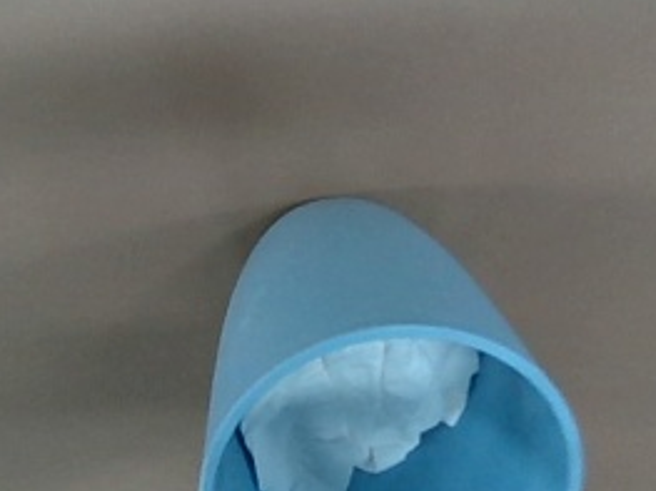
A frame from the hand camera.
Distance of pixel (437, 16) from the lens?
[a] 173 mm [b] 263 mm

b

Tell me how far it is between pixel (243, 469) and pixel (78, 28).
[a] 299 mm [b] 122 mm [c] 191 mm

b

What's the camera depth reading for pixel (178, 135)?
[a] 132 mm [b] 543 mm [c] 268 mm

c

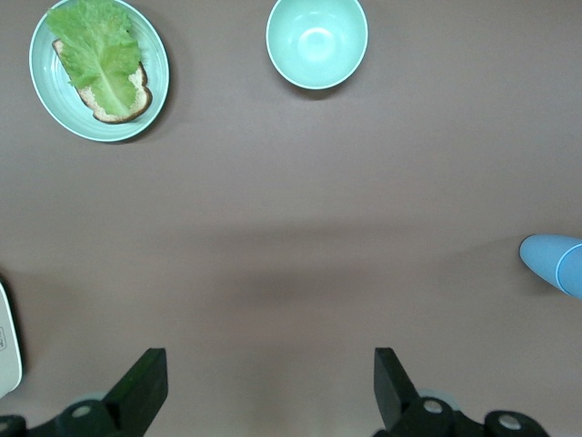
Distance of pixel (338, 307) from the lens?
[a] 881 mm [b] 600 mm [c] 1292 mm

b

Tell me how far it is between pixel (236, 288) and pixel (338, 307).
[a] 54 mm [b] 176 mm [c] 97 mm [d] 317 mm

b

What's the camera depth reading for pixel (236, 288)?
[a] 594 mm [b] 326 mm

a

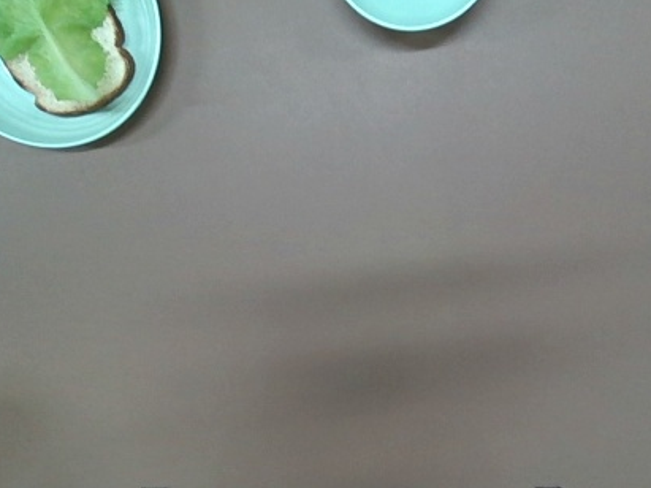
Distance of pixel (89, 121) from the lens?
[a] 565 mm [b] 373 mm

a

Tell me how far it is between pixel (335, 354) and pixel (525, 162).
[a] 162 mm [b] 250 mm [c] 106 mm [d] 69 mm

b

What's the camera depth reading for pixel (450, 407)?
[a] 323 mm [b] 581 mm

b

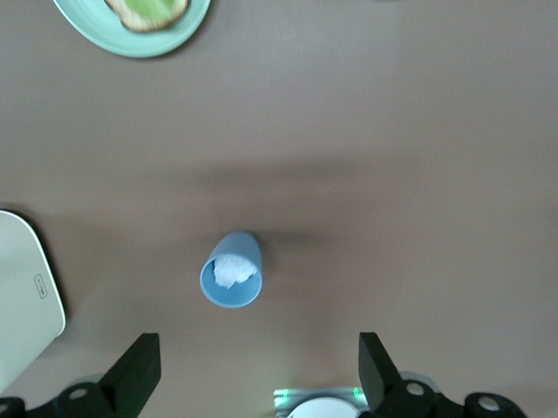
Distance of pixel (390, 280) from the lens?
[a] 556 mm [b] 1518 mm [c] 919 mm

a

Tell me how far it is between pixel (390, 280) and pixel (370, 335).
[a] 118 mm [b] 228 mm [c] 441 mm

c

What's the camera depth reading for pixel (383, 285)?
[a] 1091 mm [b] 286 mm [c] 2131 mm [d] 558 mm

d

